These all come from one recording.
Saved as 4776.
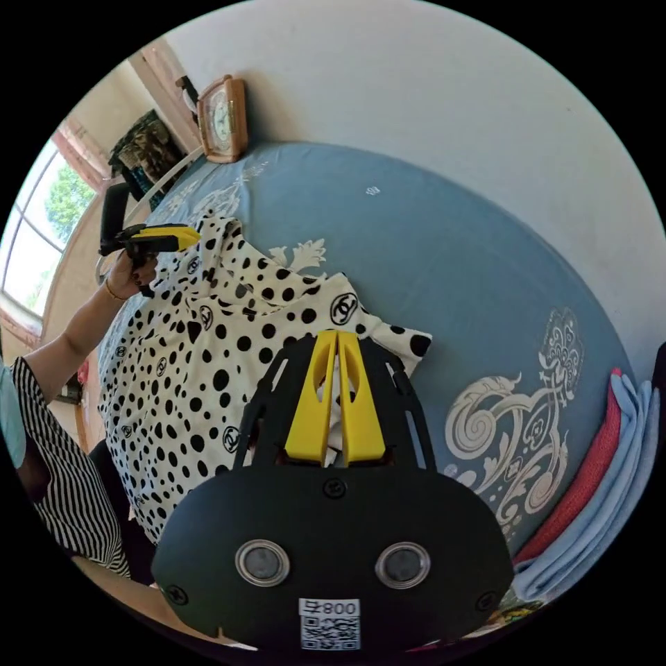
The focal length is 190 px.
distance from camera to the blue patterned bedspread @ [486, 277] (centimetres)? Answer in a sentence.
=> The blue patterned bedspread @ [486, 277] sits about 21.7cm away.
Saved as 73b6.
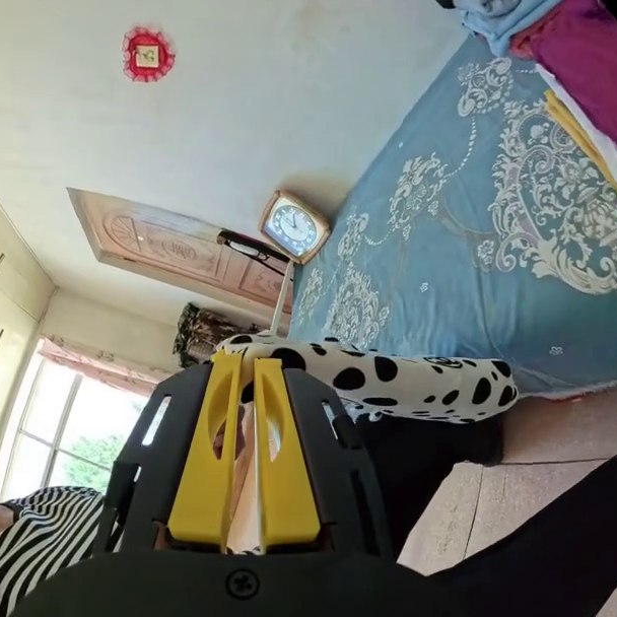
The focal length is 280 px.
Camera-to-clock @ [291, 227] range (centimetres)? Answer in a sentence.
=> That's 177.2cm.
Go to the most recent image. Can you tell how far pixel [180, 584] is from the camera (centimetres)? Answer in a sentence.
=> I'd estimate 3.1cm.
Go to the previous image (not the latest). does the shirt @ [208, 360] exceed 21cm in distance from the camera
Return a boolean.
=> True
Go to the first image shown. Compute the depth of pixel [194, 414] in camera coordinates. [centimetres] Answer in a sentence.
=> I'd say 24.7cm.
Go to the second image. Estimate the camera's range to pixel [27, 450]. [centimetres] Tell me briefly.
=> Approximately 234.1cm.
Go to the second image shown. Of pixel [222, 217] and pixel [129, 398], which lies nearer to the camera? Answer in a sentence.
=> The closer one is pixel [222, 217].
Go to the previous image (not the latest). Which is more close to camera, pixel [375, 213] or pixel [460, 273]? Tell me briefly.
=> Going with pixel [460, 273].
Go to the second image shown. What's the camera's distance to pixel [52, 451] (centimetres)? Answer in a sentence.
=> That's 250.4cm.
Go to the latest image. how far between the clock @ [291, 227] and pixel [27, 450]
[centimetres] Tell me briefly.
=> About 456.1cm apart.
